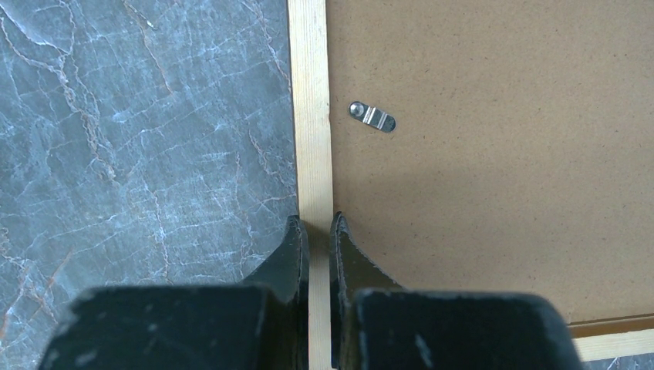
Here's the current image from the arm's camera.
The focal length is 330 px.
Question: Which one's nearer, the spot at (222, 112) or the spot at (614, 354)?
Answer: spot at (222, 112)

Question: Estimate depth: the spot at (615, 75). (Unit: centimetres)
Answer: 15.9

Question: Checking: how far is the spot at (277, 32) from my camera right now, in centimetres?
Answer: 14.5

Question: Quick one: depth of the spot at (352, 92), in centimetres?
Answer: 14.5

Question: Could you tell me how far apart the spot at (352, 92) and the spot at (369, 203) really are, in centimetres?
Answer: 5.1

